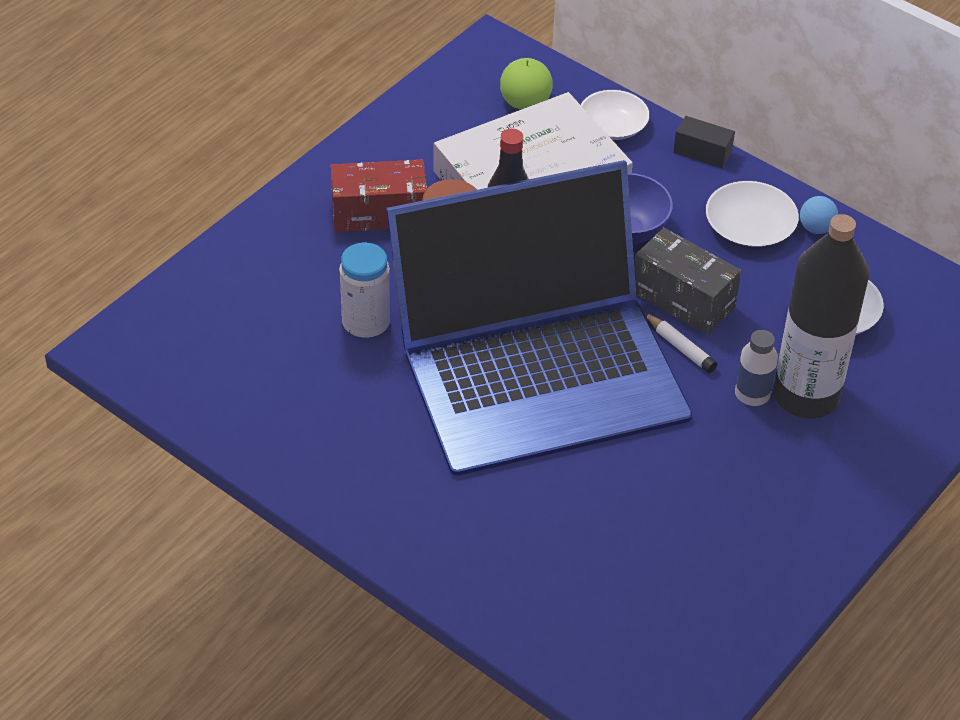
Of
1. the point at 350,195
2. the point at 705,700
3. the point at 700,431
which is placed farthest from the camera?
the point at 350,195

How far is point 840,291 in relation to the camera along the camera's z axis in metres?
2.467

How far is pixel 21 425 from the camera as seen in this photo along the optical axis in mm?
3408

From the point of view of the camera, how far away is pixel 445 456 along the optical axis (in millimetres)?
2581

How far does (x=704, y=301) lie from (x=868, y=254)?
0.959ft

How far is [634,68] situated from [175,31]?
1162 mm

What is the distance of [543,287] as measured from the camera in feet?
8.901

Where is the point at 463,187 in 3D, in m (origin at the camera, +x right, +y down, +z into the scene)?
(-0.022, -0.232, 2.746)

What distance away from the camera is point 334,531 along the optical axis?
250.7 centimetres

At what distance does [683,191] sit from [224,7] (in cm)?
154.1

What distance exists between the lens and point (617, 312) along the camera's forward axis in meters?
2.742

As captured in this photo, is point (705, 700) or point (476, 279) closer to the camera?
point (705, 700)

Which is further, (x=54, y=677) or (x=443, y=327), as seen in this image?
(x=54, y=677)

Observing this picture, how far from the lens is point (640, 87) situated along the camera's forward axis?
131.78 inches

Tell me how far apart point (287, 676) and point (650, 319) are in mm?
825

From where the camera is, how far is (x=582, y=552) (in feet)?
8.182

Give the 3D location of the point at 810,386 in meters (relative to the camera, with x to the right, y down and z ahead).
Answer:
(0.420, 0.034, 2.596)
